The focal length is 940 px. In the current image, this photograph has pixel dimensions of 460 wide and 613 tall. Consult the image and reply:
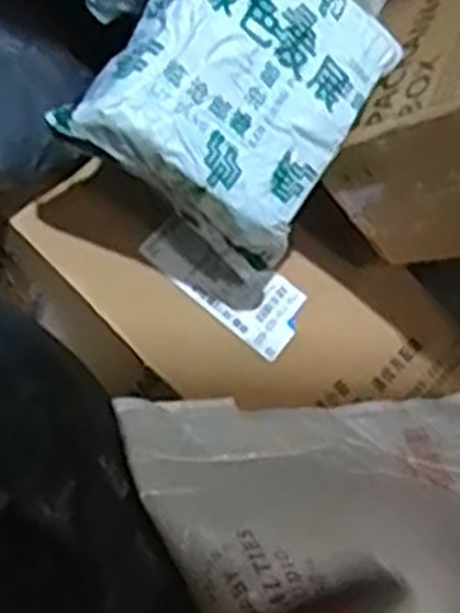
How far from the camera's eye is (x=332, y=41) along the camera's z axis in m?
0.609

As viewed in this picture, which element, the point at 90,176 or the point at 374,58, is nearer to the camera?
the point at 374,58

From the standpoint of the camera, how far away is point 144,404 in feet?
2.015

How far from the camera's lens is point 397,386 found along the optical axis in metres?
0.718

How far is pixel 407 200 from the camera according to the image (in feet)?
2.100

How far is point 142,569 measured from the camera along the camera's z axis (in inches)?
21.44

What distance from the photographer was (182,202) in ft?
2.019

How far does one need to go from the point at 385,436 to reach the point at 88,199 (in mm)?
272

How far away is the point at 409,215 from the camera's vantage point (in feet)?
2.137

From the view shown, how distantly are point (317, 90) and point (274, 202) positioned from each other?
2.98 inches

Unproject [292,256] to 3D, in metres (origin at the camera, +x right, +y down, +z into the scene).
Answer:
(0.050, -0.039, 0.749)

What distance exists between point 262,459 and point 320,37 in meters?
0.273

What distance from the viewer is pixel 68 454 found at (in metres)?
0.562

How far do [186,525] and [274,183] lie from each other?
222 mm

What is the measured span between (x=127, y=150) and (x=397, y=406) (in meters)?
0.270

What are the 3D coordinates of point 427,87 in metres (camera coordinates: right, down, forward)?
(0.126, -0.140, 0.607)

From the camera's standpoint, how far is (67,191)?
0.688m

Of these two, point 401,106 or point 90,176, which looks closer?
point 401,106

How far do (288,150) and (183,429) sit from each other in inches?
7.55

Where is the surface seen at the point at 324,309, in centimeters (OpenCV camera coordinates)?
(7.4, 0.3, 73.5)
